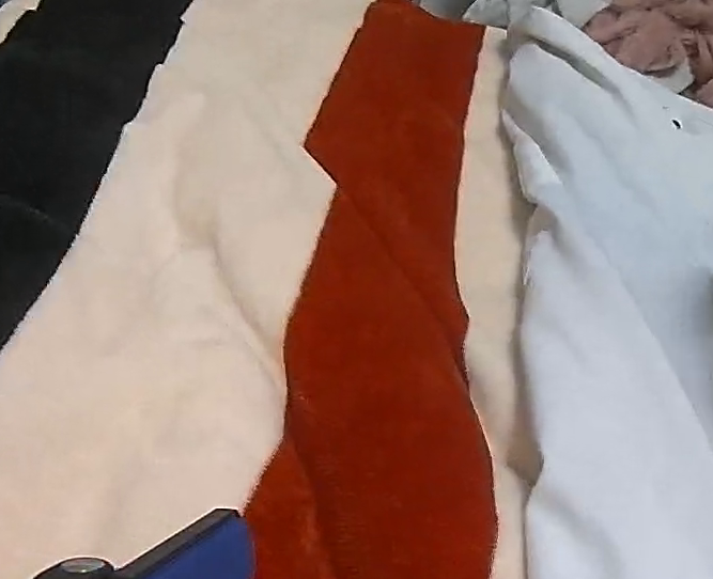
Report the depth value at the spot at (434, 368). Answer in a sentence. Looking through the camera, the spot at (434, 368) is about 28.4 cm away.
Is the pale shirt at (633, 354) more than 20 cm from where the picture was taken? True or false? True
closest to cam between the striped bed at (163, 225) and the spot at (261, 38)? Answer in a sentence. Of the striped bed at (163, 225) and the spot at (261, 38), the one in front from the camera's view is the striped bed at (163, 225).
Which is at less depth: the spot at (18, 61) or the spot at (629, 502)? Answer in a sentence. Comparing the spot at (18, 61) and the spot at (629, 502), the smaller distance from the camera belongs to the spot at (629, 502).
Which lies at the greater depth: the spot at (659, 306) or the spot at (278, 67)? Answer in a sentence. Of the spot at (659, 306) and the spot at (278, 67), the more distant from the viewpoint is the spot at (278, 67).
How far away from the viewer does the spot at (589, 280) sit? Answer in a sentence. The spot at (589, 280) sits 35.1 cm from the camera.
